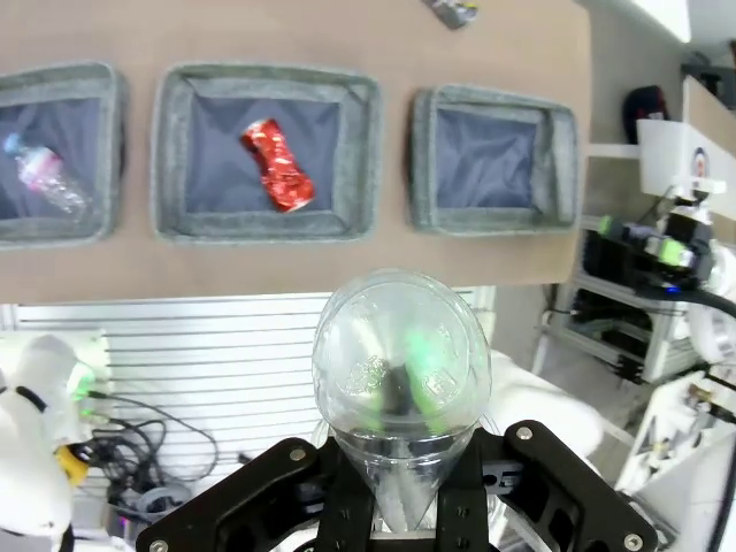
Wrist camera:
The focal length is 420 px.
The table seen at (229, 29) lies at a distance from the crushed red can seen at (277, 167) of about 22cm.
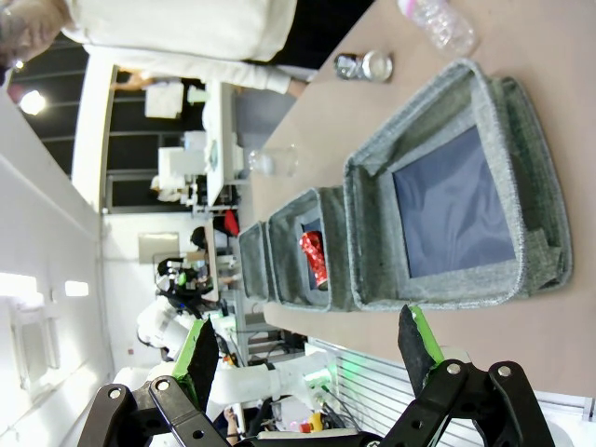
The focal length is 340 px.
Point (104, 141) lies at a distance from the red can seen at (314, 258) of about 565cm.
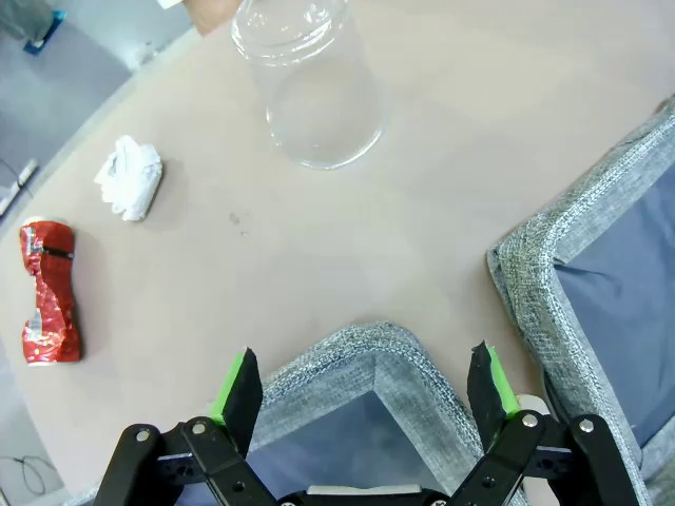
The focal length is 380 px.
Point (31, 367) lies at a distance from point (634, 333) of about 53cm.
